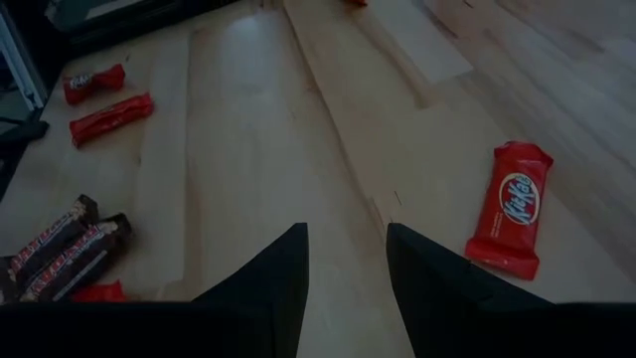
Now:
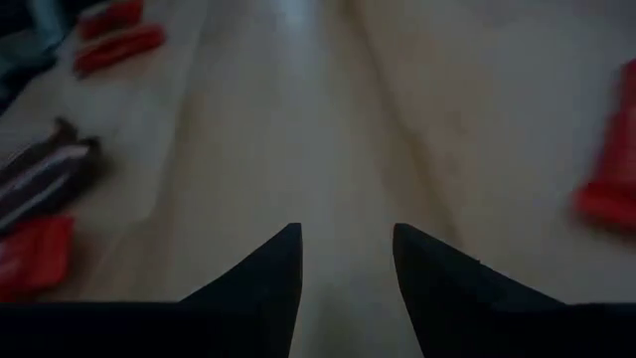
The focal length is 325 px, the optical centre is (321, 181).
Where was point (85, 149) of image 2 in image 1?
[116, 226]
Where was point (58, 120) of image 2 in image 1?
[81, 199]
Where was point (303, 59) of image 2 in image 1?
[281, 134]
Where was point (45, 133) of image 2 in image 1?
[75, 212]
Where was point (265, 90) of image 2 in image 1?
[255, 164]
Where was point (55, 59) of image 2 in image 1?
[46, 126]
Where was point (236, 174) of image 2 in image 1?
[245, 239]
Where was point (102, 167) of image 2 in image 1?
[131, 238]
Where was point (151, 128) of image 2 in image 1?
[164, 199]
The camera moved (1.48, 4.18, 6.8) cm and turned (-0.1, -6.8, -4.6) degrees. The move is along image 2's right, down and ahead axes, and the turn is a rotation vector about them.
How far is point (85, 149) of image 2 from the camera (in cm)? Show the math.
Match in image 1: (116, 226)
Lens distortion: small
Without the rotation = (116, 226) rotated by (0.1, 6.8, 4.6) degrees = (164, 209)
Parallax in x = 164 - 85 = 79 px
Pixels from centre = 164 - 321 = -157 px
Depth = (focal length * move right - pixels from centre * move ahead) / parallax = (325 * 1.48 - (-157) * 6.8) / 79 = (481 - (-1067.6)) / 79 = 1548.6 / 79 = 19.6 cm
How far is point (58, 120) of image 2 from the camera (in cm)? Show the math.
Match in image 1: (81, 199)
Lens distortion: small
Without the rotation = (81, 199) rotated by (0.1, 6.8, 4.6) degrees = (135, 181)
Parallax in x = 135 - 58 = 77 px
Pixels from centre = 135 - 321 = -186 px
Depth = (focal length * move right - pixels from centre * move ahead) / parallax = (325 * 1.48 - (-186) * 6.8) / 77 = (481 - (-1264.8)) / 77 = 1745.8 / 77 = 22.7 cm
